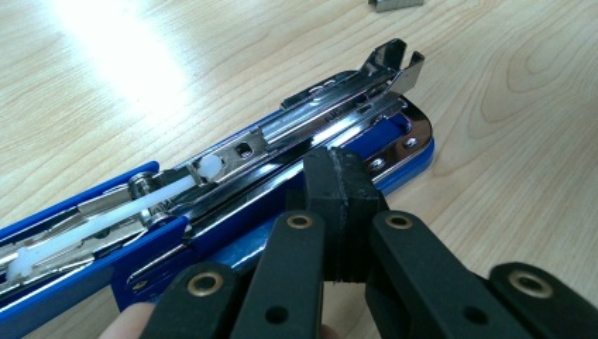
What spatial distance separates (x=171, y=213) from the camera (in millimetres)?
88

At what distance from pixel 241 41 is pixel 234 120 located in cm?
6.4

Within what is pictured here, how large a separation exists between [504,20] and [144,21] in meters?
0.23

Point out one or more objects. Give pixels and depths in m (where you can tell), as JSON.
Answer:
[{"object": "staple strip", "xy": [394, 4]}, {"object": "stapler", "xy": [233, 184], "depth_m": 0.096}]

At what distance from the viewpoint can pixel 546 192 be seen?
0.13 m

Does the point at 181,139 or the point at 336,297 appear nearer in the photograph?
the point at 336,297

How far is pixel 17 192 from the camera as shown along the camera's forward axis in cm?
12.7

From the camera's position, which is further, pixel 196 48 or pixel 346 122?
pixel 196 48

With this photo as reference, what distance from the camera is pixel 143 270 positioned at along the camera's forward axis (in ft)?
0.29

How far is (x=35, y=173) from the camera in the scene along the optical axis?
0.13m

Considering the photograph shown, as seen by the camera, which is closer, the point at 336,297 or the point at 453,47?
the point at 336,297

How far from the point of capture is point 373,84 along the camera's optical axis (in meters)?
0.13

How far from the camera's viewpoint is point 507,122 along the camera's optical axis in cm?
15.1

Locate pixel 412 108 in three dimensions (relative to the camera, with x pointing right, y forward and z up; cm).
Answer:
(4.9, 13.0, 2.6)

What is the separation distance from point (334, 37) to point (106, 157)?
0.462 feet

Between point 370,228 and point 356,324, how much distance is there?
44 millimetres

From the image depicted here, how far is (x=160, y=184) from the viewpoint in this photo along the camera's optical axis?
88 millimetres

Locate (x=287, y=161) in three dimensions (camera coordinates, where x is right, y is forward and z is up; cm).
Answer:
(-0.3, 9.1, 0.2)
